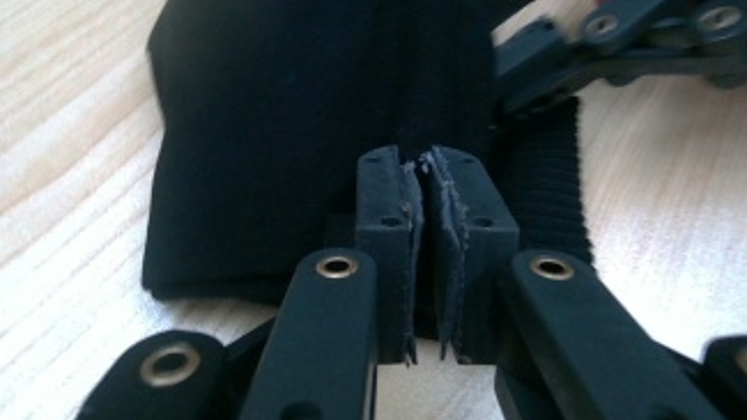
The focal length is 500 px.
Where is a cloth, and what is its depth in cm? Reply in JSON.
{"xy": [302, 79], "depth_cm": 10.3}
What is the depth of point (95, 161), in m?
0.142
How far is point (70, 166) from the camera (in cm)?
14.1
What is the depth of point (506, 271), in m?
0.072
